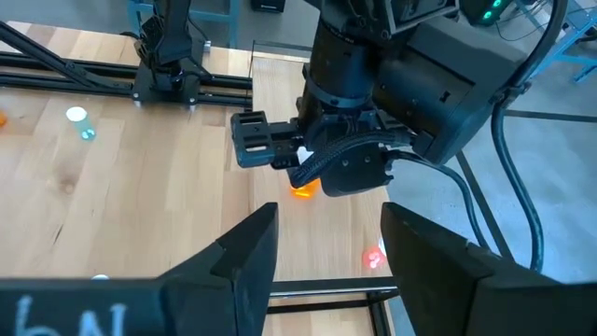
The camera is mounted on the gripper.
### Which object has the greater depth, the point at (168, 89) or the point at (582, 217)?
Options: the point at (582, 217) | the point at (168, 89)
the point at (582, 217)

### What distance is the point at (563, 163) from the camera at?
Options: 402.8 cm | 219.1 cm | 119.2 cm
219.1 cm

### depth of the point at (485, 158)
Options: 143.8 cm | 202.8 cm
202.8 cm

